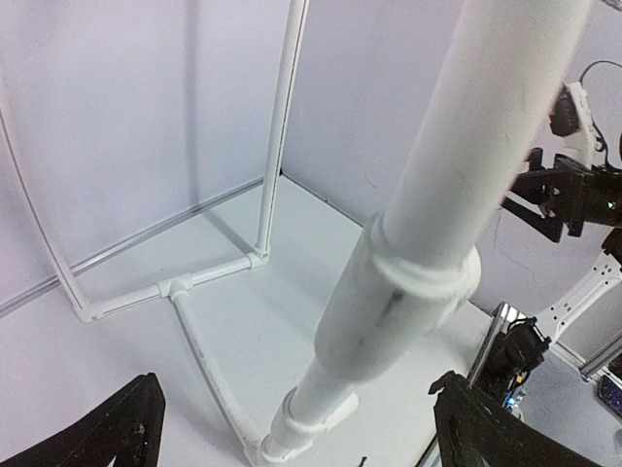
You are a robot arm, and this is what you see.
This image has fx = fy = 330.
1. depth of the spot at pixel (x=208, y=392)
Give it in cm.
47.7 centimetres
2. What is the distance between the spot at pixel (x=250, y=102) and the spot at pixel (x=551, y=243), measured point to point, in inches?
29.9 inches
